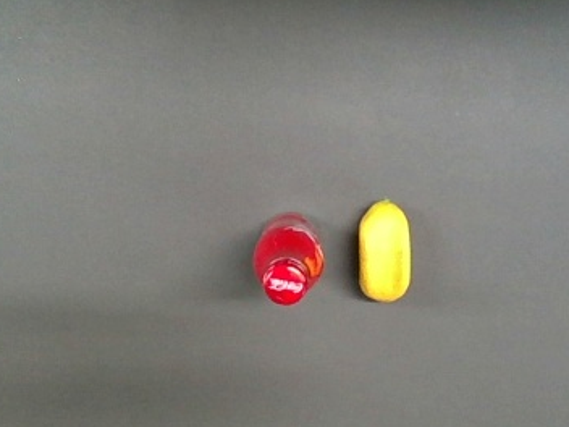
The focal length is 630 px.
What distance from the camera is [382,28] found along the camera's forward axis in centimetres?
54.4

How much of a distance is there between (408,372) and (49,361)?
337 millimetres

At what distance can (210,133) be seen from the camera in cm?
55.6

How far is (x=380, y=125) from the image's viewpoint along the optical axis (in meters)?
0.552

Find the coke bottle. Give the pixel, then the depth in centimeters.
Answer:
(288,259), 39.9 centimeters

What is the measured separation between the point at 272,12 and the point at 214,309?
26.8 cm

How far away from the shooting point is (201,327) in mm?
573

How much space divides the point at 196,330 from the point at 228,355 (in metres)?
0.038

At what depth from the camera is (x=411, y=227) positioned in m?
0.560

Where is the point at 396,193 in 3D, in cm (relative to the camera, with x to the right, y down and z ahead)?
(10.0, -1.7, 55.7)

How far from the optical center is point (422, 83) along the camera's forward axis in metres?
0.548

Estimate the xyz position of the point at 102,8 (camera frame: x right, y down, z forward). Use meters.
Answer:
(-0.156, -0.175, 0.548)

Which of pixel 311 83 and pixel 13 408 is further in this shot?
pixel 13 408

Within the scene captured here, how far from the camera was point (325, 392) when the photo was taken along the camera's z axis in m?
0.577

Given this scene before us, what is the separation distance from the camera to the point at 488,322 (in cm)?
56.7

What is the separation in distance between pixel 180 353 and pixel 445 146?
1.005ft
